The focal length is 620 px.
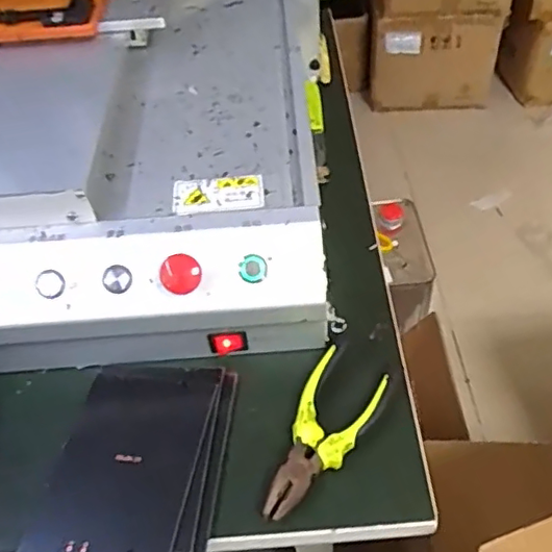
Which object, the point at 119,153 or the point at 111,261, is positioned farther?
the point at 119,153

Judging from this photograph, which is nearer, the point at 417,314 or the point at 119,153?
the point at 119,153

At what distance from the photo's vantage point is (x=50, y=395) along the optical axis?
522 mm

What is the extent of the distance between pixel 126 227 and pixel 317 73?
1.459 feet

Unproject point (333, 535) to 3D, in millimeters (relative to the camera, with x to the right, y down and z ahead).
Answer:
(40, 181, 421)

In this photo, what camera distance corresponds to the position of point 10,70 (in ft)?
1.977

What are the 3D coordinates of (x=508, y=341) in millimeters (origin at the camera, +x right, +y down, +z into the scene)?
(575, 161, 1496)

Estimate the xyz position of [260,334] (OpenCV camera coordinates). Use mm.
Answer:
(-12, 48, 498)

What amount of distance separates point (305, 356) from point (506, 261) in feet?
4.010

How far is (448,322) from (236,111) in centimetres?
109.3

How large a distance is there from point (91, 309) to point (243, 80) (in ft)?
0.911

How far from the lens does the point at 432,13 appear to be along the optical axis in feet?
5.991

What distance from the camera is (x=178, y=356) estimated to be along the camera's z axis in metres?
0.522

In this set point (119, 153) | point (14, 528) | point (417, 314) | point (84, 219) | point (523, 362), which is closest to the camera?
point (14, 528)

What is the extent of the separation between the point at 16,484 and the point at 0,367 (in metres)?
0.103

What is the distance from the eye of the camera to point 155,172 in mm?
510

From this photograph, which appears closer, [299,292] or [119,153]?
[299,292]

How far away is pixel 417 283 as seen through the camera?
1.154 meters

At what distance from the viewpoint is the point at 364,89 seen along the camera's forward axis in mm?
2428

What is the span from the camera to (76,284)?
46.0cm

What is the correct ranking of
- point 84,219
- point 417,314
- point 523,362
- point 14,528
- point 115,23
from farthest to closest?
point 523,362, point 417,314, point 115,23, point 84,219, point 14,528

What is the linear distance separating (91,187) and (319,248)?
19.2 cm

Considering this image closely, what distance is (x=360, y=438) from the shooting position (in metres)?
0.458
